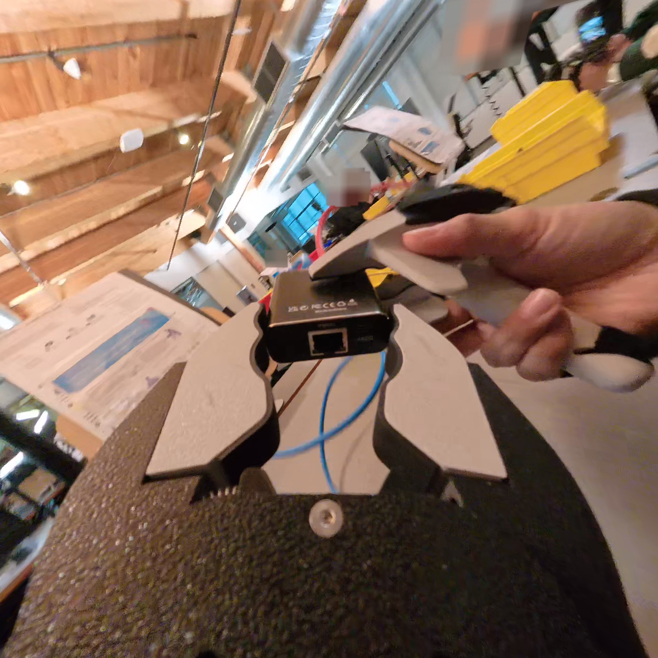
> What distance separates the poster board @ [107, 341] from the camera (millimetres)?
Around 541 mm.
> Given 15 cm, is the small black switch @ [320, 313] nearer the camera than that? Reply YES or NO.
YES
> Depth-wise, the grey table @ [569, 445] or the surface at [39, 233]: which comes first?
The grey table @ [569, 445] is in front.
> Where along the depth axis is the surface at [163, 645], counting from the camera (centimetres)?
I'd say 3.7 cm.
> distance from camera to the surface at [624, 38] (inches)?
Approximately 31.2 in.
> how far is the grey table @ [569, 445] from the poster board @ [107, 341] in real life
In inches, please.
approx 27.6 in
